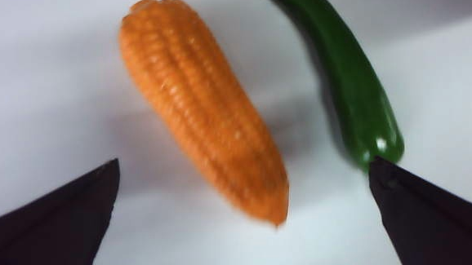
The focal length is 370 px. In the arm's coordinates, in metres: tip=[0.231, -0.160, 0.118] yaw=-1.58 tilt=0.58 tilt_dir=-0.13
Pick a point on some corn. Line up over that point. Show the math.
Corn: at (201, 104)
Spot straight below the gripper: (239, 172)
Error right in the picture ≈ -0.018 m
Error up in the picture ≈ 0.031 m
Picture right, in the arm's axes = (cos(yaw), sin(yaw)) = (cos(-1.58), sin(-1.58)) = (-0.009, -1.000)
Picture up, in the arm's axes = (-sin(yaw), cos(yaw)) = (1.000, -0.009)
Move = error right × picture right + error up × picture up = -0.018 × (-0.009, -1.000) + 0.031 × (1.000, -0.009) = (0.031, 0.018) m
Target = tip + move = (0.231, -0.160) + (0.031, 0.018) = (0.262, -0.142) m
Distance to move = √(0.031² + 0.018²) = 0.036 m
Lined up before moving (within 0.02 m)? 0.036 ≥ 0.02, so no
